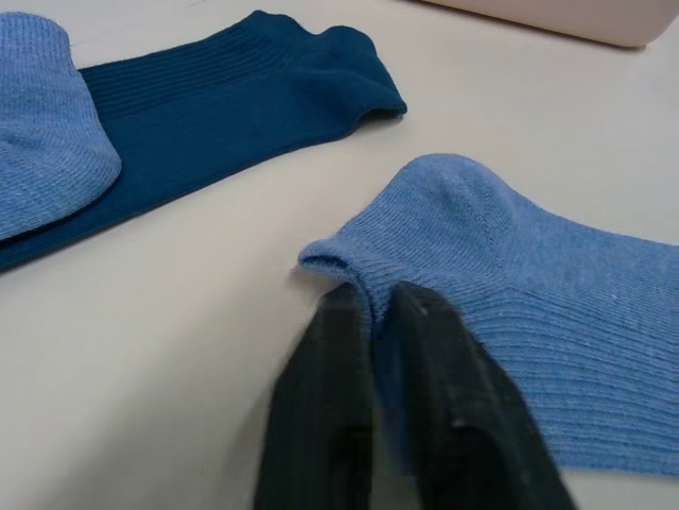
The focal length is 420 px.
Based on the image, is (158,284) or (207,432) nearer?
(207,432)

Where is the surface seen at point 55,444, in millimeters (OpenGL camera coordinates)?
(-55, -37, -81)

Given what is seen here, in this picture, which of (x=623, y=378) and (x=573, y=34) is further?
(x=573, y=34)

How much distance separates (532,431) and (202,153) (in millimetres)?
121

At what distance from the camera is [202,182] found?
0.130m

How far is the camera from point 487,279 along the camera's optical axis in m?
0.115

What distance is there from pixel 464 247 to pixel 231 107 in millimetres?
96

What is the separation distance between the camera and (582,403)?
0.102 meters

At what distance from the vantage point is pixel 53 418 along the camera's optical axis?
8.4 cm

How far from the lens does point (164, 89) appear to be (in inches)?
6.09

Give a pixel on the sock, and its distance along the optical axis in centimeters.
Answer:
[552, 309], 11.4 centimeters

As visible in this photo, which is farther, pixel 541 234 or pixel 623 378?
pixel 541 234

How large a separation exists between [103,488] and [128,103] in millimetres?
123

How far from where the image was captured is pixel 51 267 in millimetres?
105

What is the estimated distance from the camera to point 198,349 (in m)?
0.097

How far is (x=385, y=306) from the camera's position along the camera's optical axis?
96 millimetres

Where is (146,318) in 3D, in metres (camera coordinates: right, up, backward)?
(-0.046, -0.015, -0.100)

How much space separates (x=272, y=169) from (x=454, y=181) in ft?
0.195
